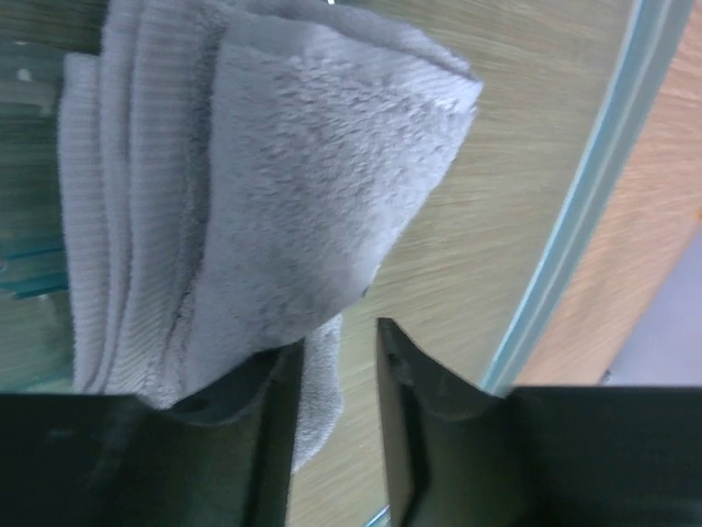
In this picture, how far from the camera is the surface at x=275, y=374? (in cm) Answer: about 9.0 centimeters
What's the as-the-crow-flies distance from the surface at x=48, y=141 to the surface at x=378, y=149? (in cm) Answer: about 8.2 centimeters
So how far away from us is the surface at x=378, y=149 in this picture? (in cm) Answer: about 10.3 centimeters
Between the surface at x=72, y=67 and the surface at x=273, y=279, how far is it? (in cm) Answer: about 6.7 centimeters
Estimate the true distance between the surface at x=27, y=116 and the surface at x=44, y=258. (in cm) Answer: about 3.9 centimeters
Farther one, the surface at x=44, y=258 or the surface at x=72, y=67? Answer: the surface at x=44, y=258
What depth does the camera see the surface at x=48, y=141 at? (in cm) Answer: about 10.6 centimeters
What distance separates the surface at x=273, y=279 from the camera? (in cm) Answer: about 11.1 centimeters
